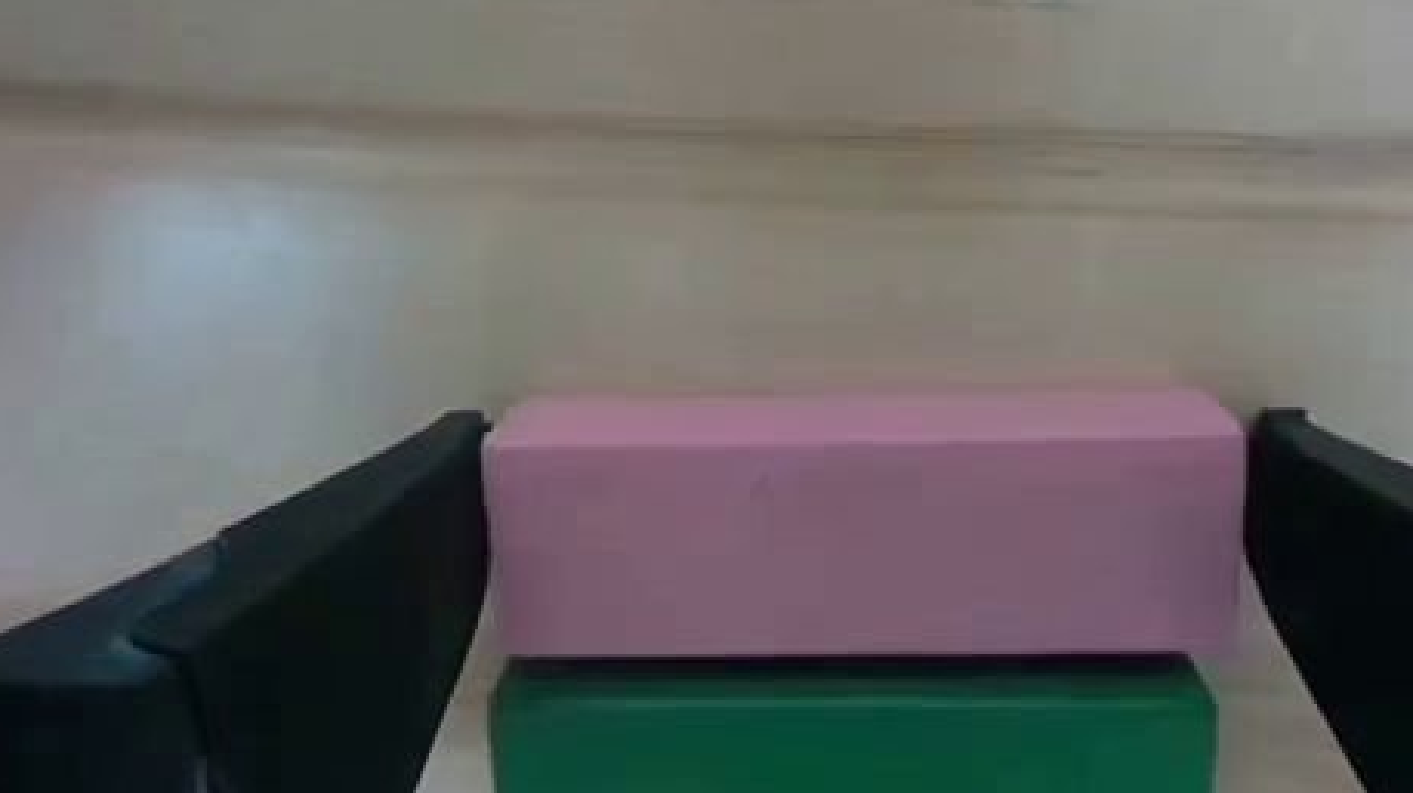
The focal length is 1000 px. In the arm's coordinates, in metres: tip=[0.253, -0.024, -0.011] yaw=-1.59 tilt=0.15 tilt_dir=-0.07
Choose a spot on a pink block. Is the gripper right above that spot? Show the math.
Pink block: at (862, 526)
Going straight down, the gripper lands at: (875, 455)
Gap right in the image ≈ -0.002 m
Gap up in the image ≈ -0.003 m
Image right, in the arm's axes = (cos(yaw), sin(yaw)) = (cos(-1.59), sin(-1.59)) = (-0.019, -1.000)
Image up, in the arm's axes = (-sin(yaw), cos(yaw)) = (1.000, -0.019)
Move = gap right × image right + gap up × image up = -0.002 × (-0.019, -1.000) + (-0.003) × (1.000, -0.019) = (-0.003, 0.002) m
Goal = tip + move = (0.253, -0.024) + (-0.003, 0.002) = (0.250, -0.022) m
Distance to move = √((-0.003)² + 0.002²) = 0.004 m
Lined up (within 0.02 m)? 0.004 < 0.02, so yes
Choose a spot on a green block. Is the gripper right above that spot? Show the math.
Green block: at (849, 751)
Going straight down, the gripper lands at: (875, 455)
Gap right in the image ≈ -0.003 m
Gap up in the image ≈ -0.026 m
Image right, in the arm's axes = (cos(yaw), sin(yaw)) = (cos(-1.59), sin(-1.59)) = (-0.019, -1.000)
Image up, in the arm's axes = (-sin(yaw), cos(yaw)) = (1.000, -0.019)
Move = gap right × image right + gap up × image up = -0.003 × (-0.019, -1.000) + (-0.026) × (1.000, -0.019) = (-0.026, 0.003) m
Goal = tip + move = (0.253, -0.024) + (-0.026, 0.003) = (0.227, -0.021) m
Distance to move = √((-0.026)² + 0.003²) = 0.026 m
Lined up (within 0.02 m)? 0.026 ≥ 0.02, so no
